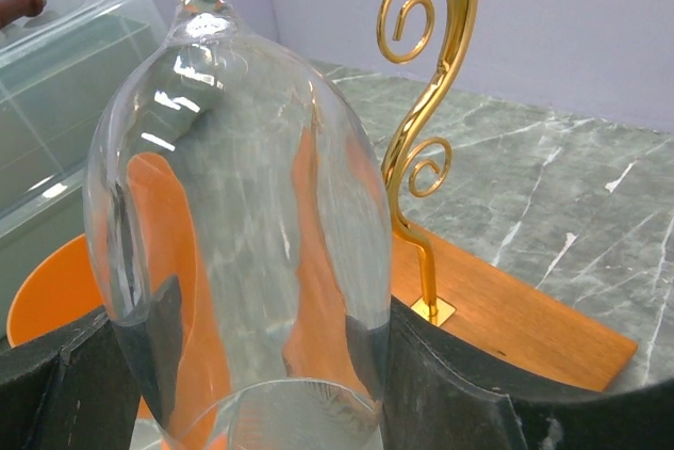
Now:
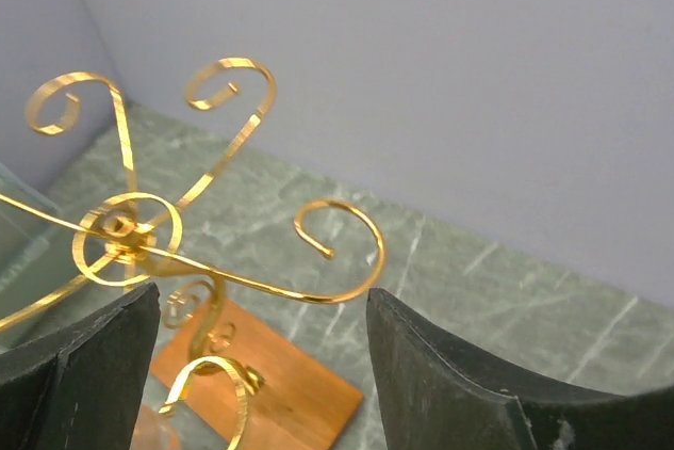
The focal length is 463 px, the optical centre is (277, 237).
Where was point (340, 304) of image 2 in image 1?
[567, 235]
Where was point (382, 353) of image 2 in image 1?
on the gripper
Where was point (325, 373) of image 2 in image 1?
[559, 310]
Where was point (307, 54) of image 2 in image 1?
out of view
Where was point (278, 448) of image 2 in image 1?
hidden
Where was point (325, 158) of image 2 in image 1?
[534, 74]
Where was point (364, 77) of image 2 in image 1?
out of view
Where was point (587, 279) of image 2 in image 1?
out of view
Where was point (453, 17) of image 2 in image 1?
out of view
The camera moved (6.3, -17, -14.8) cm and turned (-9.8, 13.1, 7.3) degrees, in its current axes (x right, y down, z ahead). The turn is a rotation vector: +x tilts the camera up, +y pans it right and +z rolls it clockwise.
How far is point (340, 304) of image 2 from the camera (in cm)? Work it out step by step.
Same point in image 1: (567, 235)
Lens distortion: small
With the camera's turn undone = (567, 235) rotated by (9.8, -13.1, -7.3) degrees = (433, 132)
Parallax in y = 132 - 304 = -172 px
Pixels from centre = 132 - 237 = -105 px
Depth = (focal length × move down - pixels from centre × move ahead) / parallax = (463 × (-17) - (-105) × (-14.8)) / (-172) = (-7871 - 1554) / (-172) = -9425 / (-172) = 54.8 cm
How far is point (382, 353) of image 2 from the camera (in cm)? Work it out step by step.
Same point in image 1: it moves with the camera, so can't triangulate
Estimated depth ≈ 12.2 cm
